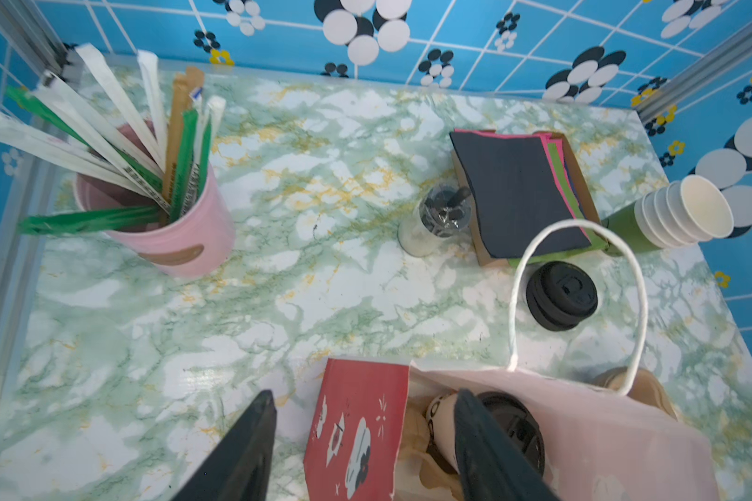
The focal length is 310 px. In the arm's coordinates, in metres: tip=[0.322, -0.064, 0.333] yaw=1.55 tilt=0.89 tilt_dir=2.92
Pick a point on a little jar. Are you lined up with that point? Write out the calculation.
Little jar: at (433, 219)
Where the gripper would land, going straight down: (295, 376)
Error right in the image: about 0.147 m
Error up in the image: about 0.166 m
Image right, in the arm's axes = (cos(yaw), sin(yaw)) = (cos(1.55), sin(1.55)) = (0.021, 1.000)
Image up, in the arm's axes = (-sin(yaw), cos(yaw)) = (-1.000, 0.021)
Move = error right * image right + error up * image up = 0.147 * (0.021, 1.000) + 0.166 * (-1.000, 0.021) = (-0.163, 0.150) m
Target = tip + move = (0.322, -0.064) + (-0.163, 0.150) = (0.159, 0.086) m
Distance to move = sqrt((-0.163)^2 + 0.150^2) = 0.222 m
Lined up (within 0.02 m)? 0.222 >= 0.02, so no
